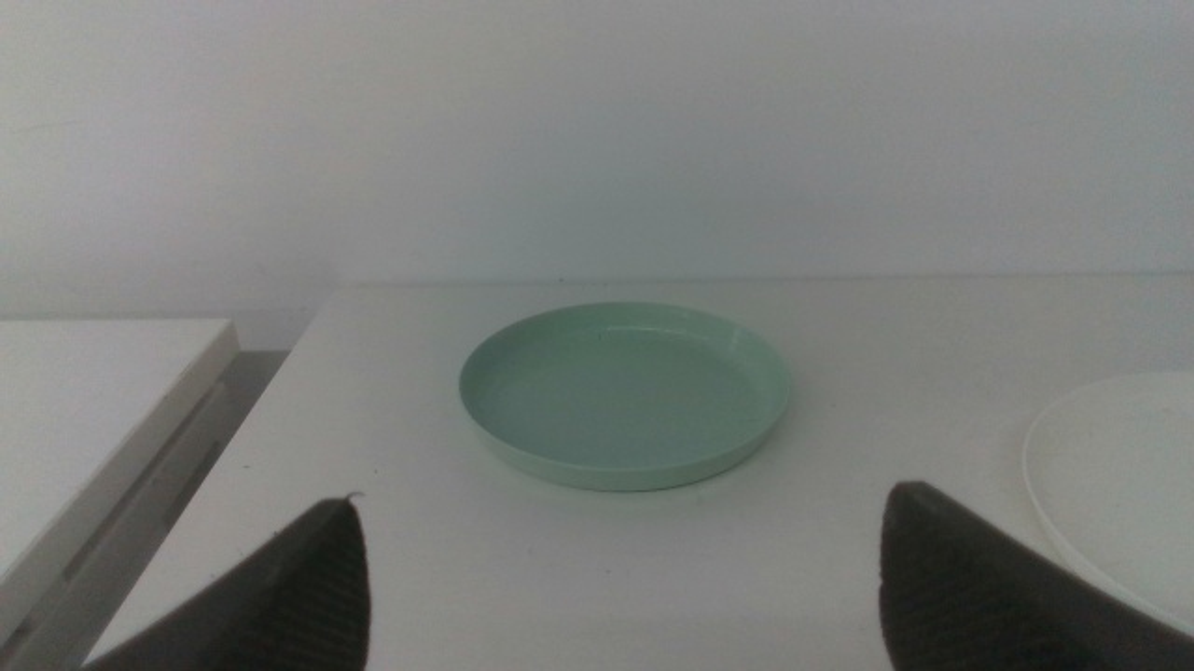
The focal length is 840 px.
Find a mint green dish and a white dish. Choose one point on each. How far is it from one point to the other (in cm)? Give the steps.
Mint green dish: pixel (625, 396), depth ≈ 48.0 cm
White dish: pixel (1120, 494), depth ≈ 39.4 cm
Difference across the image ≈ 23.1 cm
Depth difference = 48.0 - 39.4 = 8.6 cm
Distance = √(difference across the image² + depth difference²) = √(23.1² + 8.6²) = 24.6 cm
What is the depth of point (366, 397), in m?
0.492
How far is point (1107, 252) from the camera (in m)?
0.627
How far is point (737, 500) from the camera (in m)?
0.400
